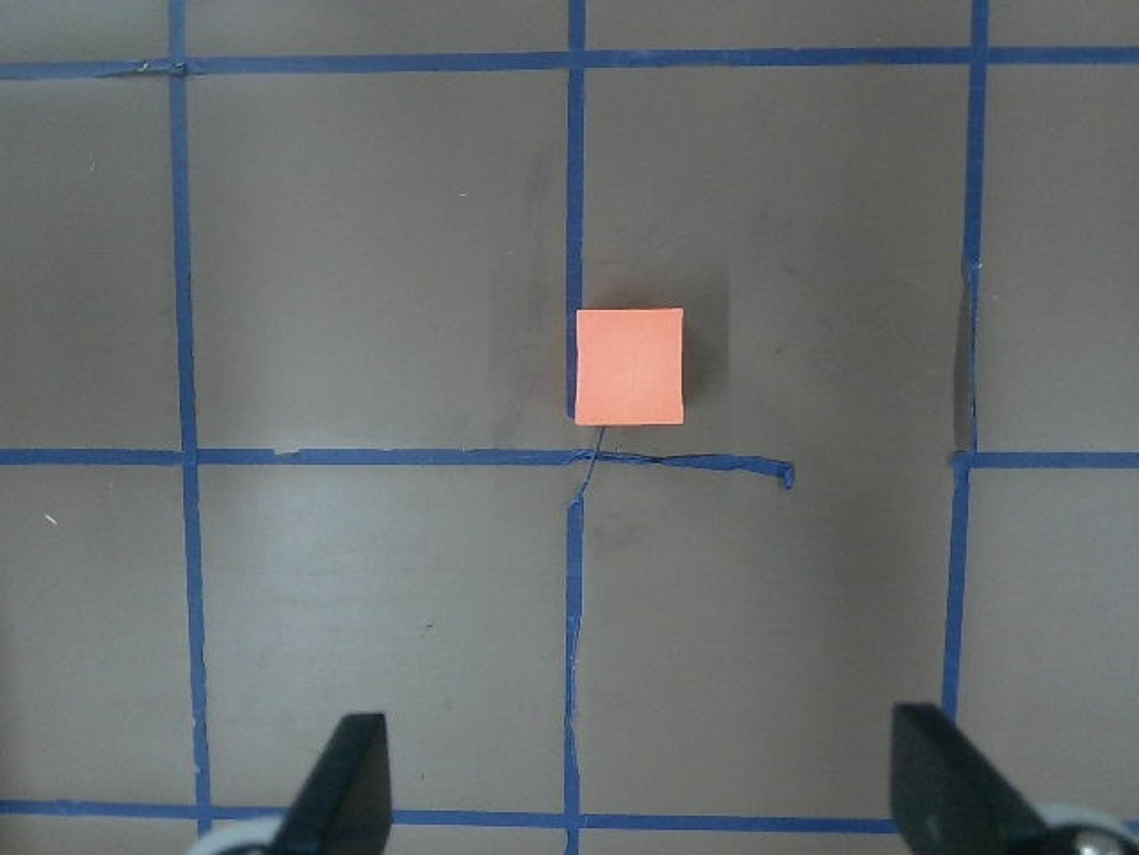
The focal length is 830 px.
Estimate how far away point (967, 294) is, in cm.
49.9
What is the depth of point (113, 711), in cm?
54.8
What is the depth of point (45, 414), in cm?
52.6
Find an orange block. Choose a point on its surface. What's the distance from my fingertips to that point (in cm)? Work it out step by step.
Where the fingertips would meet: pixel (634, 725), depth ≈ 16.0 cm
Orange block: pixel (630, 348), depth ≈ 45.3 cm
Ahead = object depth - fingertip depth = 45.3 - 16.0 = 29.3 cm
Right of the fingertips ≈ 2.0 cm
Down from the fingertips ≈ -10.1 cm
Total distance = √(ahead² + right² + down²) = √(29.3² + 2.0² + (-10.1)²) = 31.1 cm
